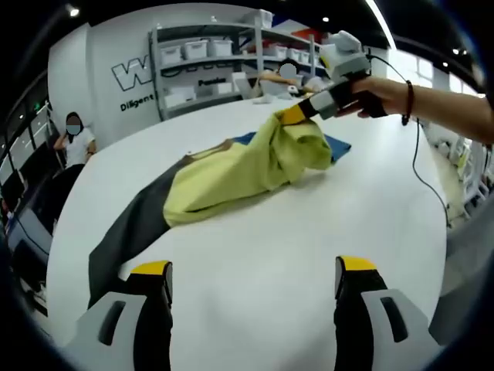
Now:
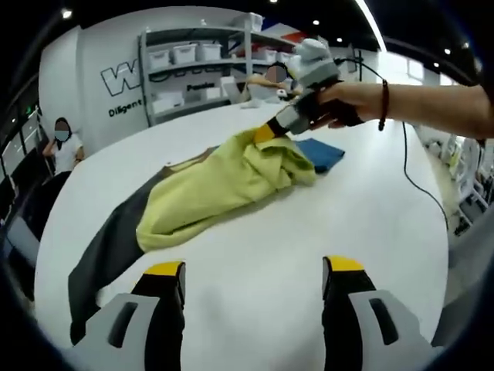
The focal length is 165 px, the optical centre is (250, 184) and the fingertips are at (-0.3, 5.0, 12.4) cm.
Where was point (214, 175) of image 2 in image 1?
[236, 161]
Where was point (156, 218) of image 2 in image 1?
[181, 198]
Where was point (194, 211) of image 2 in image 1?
[217, 193]
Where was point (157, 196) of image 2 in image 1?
[181, 180]
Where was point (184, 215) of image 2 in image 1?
[208, 196]
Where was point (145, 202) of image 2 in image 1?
[169, 185]
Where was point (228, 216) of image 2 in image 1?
[247, 199]
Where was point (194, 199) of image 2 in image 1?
[217, 182]
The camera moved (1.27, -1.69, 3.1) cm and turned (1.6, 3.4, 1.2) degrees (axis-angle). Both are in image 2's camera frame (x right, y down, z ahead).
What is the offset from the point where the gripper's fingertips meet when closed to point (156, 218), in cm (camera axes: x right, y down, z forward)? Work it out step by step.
In image 1: (181, 198)
Lens distortion: too large to triangulate
Estimated depth ≈ 19.5 cm
Right of the camera ≈ -12.8 cm
Down from the camera ≈ 4.6 cm
Offset = (right, down, depth) − fingertips = (-12.8, 4.6, 19.5) − (-0.3, 5.0, 12.4) = (-12.5, -0.4, 7.1) cm
Between the fingers? no
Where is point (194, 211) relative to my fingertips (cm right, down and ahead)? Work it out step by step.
In image 1: (217, 193)
Lens distortion: too large to triangulate
Estimated depth ≈ 20.6 cm
Right of the camera ≈ -7.4 cm
Down from the camera ≈ 3.5 cm
Offset = (right, down, depth) − fingertips = (-7.4, 3.5, 20.6) − (-0.3, 5.0, 12.4) = (-7.1, -1.5, 8.2) cm
Between the fingers? no
